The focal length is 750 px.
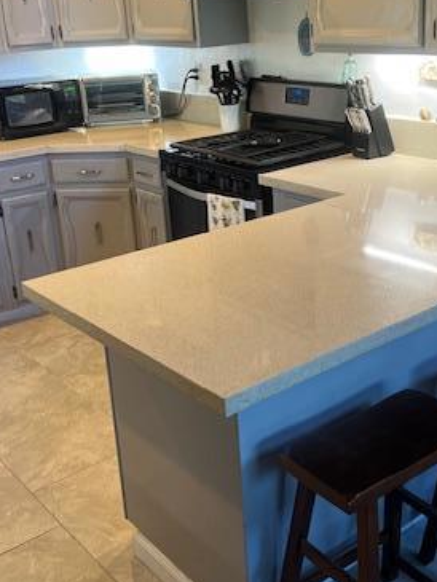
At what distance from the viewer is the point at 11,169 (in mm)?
3868

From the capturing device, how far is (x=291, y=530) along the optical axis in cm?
178

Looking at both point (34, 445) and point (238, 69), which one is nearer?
point (34, 445)

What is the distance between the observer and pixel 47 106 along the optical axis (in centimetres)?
417

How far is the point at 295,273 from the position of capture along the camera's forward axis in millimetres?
1932

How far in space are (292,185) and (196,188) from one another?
67cm

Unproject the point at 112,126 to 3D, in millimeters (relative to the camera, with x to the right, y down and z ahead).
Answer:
(-610, -950, 4330)

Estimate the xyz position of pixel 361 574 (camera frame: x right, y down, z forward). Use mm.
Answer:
(300, 595, 1579)

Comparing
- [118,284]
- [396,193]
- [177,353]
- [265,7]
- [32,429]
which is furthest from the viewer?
[265,7]

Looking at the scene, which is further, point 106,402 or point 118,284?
point 106,402

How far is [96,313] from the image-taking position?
1.76 metres

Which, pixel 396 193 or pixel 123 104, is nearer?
pixel 396 193

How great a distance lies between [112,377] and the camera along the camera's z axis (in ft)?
6.85

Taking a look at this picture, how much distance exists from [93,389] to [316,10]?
73.1 inches

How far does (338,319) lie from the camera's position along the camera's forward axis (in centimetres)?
164

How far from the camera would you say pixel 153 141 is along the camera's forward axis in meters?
3.87

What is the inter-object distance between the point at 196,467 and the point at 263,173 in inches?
59.4

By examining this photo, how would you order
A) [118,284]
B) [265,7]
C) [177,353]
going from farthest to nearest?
[265,7] → [118,284] → [177,353]

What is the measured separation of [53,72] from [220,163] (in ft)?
5.86

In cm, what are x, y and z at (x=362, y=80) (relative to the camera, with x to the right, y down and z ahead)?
(63, -92, 318)

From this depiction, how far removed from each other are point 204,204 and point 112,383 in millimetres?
1470

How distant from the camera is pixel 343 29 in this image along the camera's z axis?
112 inches

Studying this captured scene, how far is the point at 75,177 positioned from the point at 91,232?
0.31m
